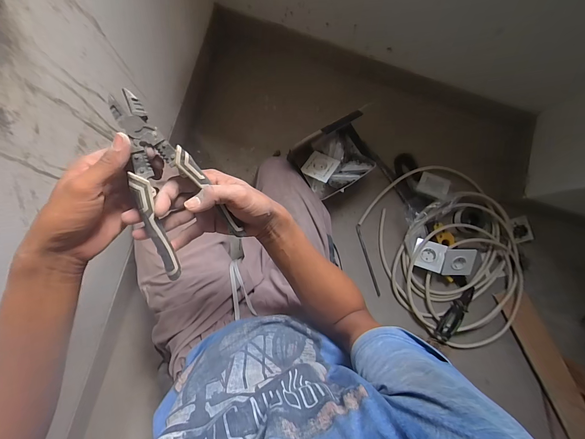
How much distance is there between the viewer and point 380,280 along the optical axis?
2.861 ft

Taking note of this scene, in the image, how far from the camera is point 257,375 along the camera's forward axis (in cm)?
38.6

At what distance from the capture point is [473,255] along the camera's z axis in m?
0.825

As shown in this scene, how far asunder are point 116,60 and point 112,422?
91.0 centimetres

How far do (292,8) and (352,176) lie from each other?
1.563 feet

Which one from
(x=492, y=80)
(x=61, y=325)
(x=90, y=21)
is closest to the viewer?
(x=61, y=325)

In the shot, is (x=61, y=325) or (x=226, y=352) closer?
(x=61, y=325)

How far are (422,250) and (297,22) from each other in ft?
2.501

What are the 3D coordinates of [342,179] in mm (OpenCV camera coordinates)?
(144, -114, 803)

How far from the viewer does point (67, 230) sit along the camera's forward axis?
0.245 metres

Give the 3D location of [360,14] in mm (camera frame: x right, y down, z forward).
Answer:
(175, -526, 717)

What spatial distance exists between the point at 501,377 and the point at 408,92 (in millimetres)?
1077

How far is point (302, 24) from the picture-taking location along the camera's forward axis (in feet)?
2.577

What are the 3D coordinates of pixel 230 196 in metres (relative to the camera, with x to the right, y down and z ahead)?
(-0.066, -0.025, 0.298)

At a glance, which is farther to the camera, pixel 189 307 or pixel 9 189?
pixel 189 307

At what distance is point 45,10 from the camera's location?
331mm

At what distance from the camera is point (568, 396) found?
34.25 inches

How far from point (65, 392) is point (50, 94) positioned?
633 millimetres

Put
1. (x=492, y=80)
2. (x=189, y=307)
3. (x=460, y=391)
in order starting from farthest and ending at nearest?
1. (x=492, y=80)
2. (x=189, y=307)
3. (x=460, y=391)

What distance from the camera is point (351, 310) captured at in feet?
1.387

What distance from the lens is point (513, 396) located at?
0.876 metres

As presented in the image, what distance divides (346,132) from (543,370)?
0.974 m

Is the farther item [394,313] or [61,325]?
[394,313]
